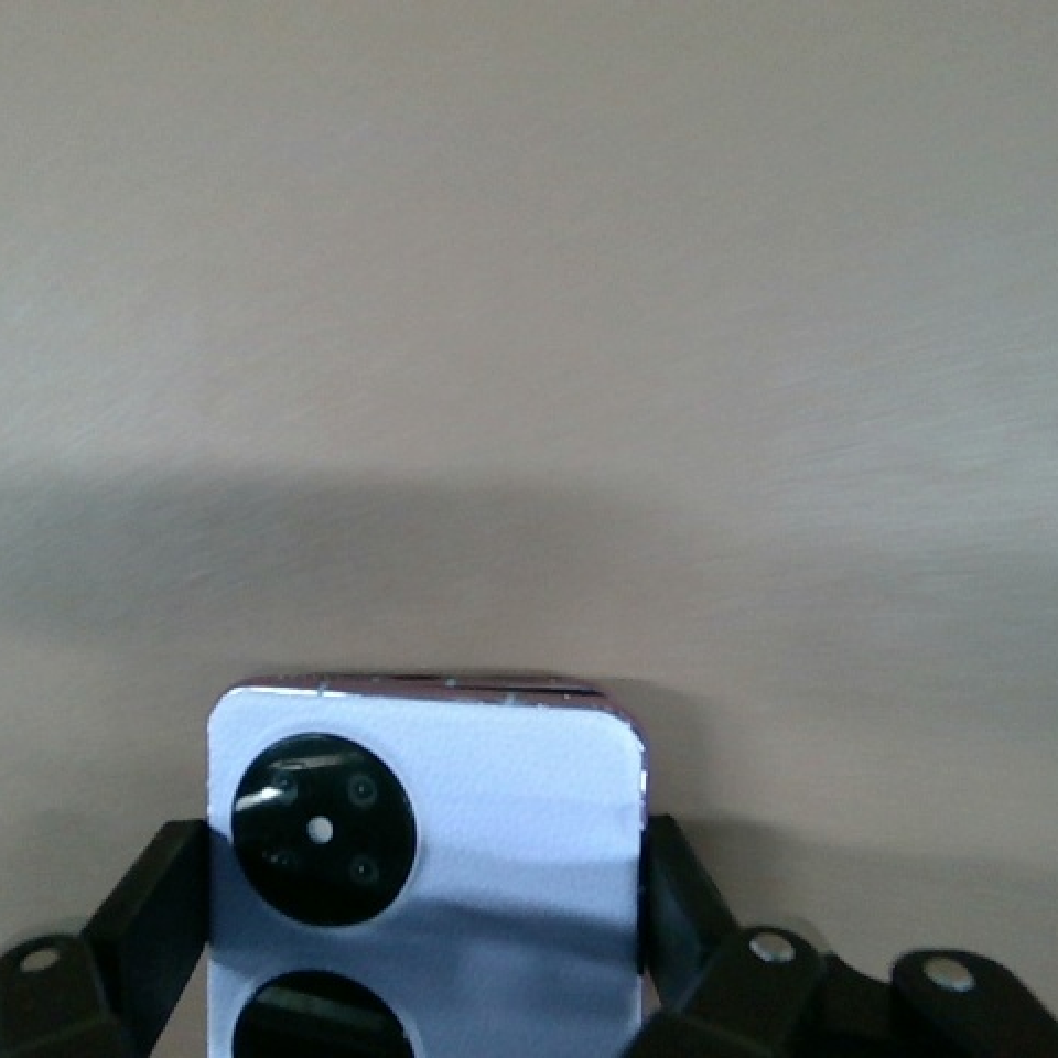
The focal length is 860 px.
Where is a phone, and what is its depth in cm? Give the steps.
Position in the image: (426, 858)
Edge pixels: (212, 866), (638, 866)
Span in the image = 638 − 212 = 426 px
Actual span ≈ 6.8 cm
Depth = focal length × actual span / span in the image = 860 × 6.8 / 426 = 13.7 cm
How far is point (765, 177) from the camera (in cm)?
14.9
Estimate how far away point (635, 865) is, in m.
0.130
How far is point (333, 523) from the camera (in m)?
0.161
